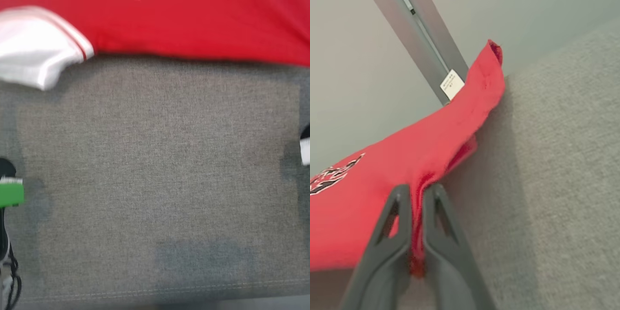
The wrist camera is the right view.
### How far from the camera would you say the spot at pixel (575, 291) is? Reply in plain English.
The depth of the spot at pixel (575, 291) is 12.6 cm.

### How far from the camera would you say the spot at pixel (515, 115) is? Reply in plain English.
The depth of the spot at pixel (515, 115) is 23.3 cm.

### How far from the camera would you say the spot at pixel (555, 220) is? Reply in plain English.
The depth of the spot at pixel (555, 220) is 15.2 cm.

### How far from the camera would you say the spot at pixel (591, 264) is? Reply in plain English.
The depth of the spot at pixel (591, 264) is 13.1 cm.

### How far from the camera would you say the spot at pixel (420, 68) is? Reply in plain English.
The depth of the spot at pixel (420, 68) is 53.0 cm.

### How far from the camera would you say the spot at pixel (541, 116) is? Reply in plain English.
The depth of the spot at pixel (541, 116) is 21.6 cm.

